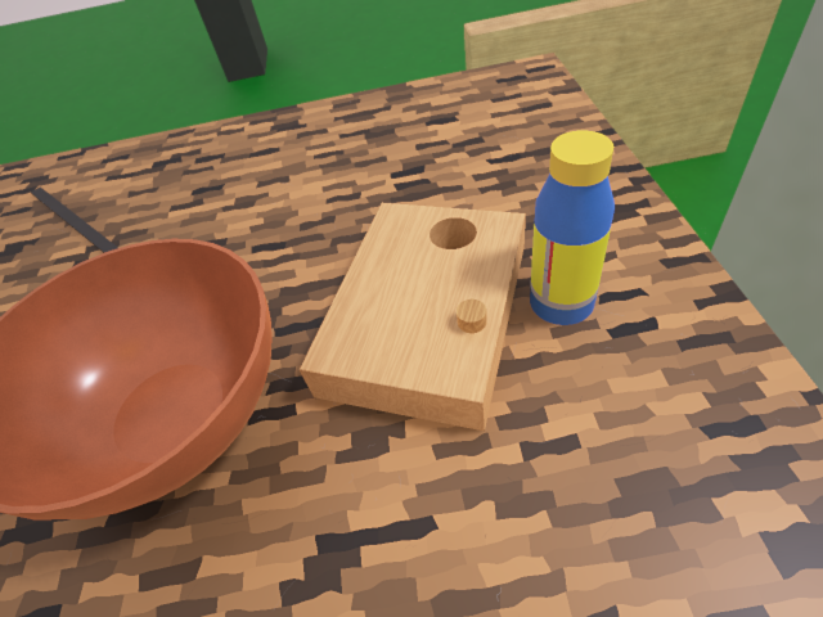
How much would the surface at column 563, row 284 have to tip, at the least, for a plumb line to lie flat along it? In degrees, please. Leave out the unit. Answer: 0
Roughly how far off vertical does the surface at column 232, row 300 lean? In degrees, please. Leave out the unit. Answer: 29
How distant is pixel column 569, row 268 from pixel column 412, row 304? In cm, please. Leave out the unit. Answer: 9.5
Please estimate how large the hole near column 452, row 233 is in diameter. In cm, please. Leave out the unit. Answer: 3.3
